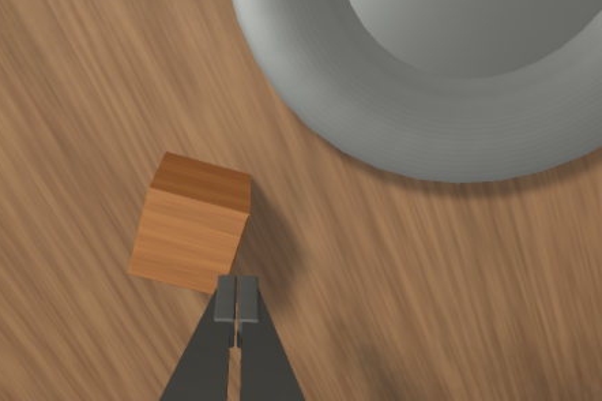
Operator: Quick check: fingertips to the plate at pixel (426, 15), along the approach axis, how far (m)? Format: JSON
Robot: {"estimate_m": 0.07}
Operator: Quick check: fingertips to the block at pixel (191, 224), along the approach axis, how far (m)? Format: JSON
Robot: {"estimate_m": 0.04}
